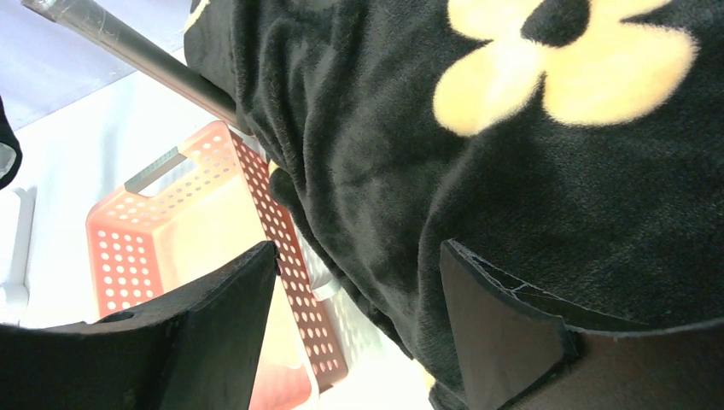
How far forward until the jaws are level with the black blanket seen at [504, 125]?
Answer:
Around 39 mm forward.
teleop check: sideways distance from claw to the black blanket seen at [504, 125]?
Answer:
60 mm right, more or less.
